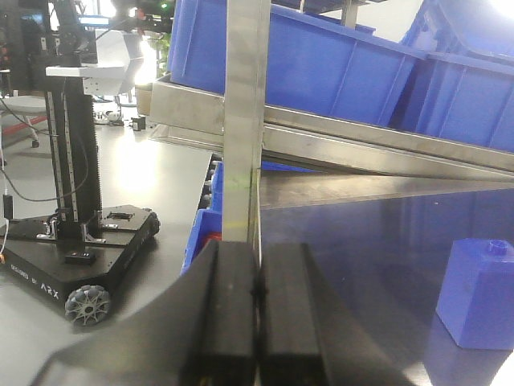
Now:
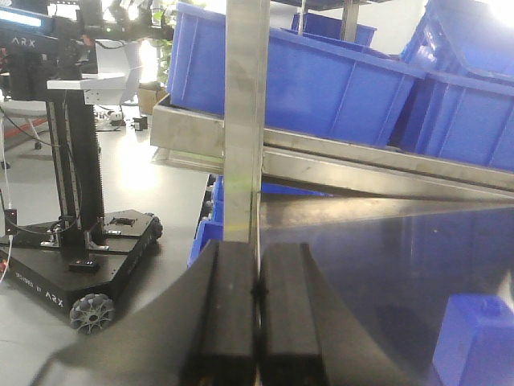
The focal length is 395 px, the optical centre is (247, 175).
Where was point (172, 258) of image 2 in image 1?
[169, 253]
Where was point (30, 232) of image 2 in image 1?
[26, 225]
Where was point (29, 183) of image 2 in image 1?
[26, 179]
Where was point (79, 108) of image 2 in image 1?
[77, 97]
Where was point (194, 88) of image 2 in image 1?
[195, 64]
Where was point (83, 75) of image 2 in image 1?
[82, 64]
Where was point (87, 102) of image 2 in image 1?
[85, 92]
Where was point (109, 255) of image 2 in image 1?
[106, 248]
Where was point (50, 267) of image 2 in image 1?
[46, 259]
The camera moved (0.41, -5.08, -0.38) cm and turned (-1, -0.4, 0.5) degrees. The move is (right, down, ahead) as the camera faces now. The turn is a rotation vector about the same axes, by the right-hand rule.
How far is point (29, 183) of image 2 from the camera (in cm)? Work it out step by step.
Match in image 1: (26, 179)
Lens distortion: small
With the camera's turn undone = (26, 179) rotated by (1, 0.4, -0.5) degrees = (30, 174)
Shift in y = 174 - 183 = -9 px, too small to triangulate
Estimated depth ≈ 232.0 cm
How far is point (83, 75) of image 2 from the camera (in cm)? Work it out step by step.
Match in image 1: (82, 64)
Lens distortion: small
With the camera's turn undone = (82, 64) rotated by (1, 0.4, -0.5) degrees = (83, 58)
Shift in y = 58 - 75 = -17 px
Pixels from centre = 58 - 175 = -117 px
Depth = (focal length · move down - pixels from centre · move ahead) / shift = (395 · (-5.08) - (-117) · (-0.38)) / (-17) = (-2006.6 - 44.46) / (-17) = -2051.06 / (-17) = 120.7 cm
